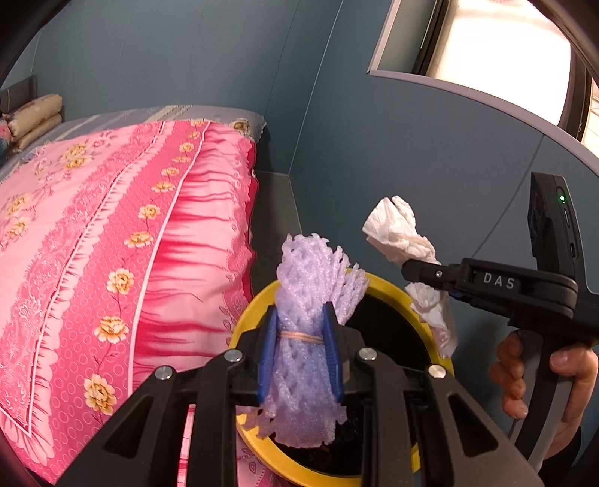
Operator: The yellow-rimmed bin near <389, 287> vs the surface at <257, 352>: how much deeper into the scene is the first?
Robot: approx. 22.3 centimeters
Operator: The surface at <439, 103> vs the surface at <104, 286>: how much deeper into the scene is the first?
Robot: approx. 9.7 centimeters
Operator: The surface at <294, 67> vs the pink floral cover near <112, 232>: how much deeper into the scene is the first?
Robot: approx. 81.4 centimeters
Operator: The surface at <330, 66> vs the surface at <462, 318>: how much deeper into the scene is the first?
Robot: approx. 67.2 centimeters
